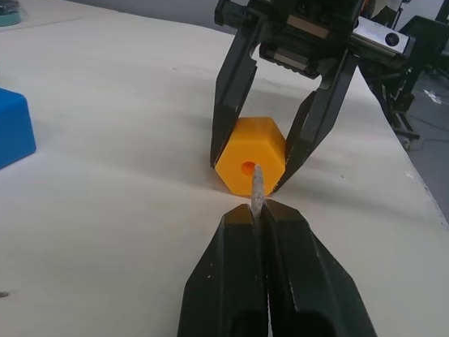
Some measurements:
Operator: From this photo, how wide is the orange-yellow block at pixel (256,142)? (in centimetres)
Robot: Roughly 2.8 centimetres.
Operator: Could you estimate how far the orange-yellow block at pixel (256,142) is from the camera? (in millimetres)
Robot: Roughly 136 millimetres.
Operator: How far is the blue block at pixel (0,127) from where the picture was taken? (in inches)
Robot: Roughly 5.3 inches.
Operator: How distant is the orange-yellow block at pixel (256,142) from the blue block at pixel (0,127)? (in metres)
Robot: Roughly 0.109 metres.
